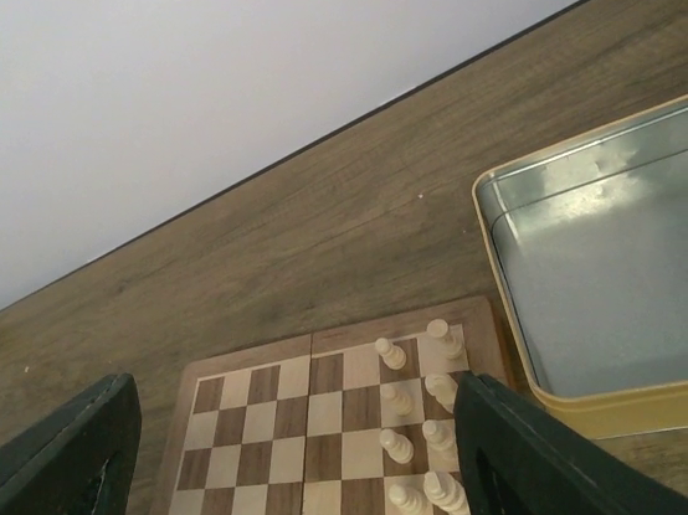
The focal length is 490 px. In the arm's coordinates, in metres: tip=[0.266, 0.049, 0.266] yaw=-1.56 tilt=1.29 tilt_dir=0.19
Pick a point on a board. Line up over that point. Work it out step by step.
Board: pixel (272, 446)
Where the gripper would land: below the picture
Error right in the picture ≈ -0.159 m
Error up in the picture ≈ 0.104 m
Picture right, in the arm's axes = (cos(yaw), sin(yaw)) = (cos(-1.56), sin(-1.56)) = (0.011, -1.000)
Picture up, in the arm's axes = (-sin(yaw), cos(yaw)) = (1.000, 0.011)
Move = error right × picture right + error up × picture up = -0.159 × (0.011, -1.000) + 0.104 × (1.000, 0.011) = (0.102, 0.160) m
New position = tip + move = (0.266, 0.049) + (0.102, 0.160) = (0.368, 0.209) m
Distance to move = √(0.102² + 0.160²) = 0.190 m
Lined up before the move (within 0.02 m)? 0.190 ≥ 0.02, so no
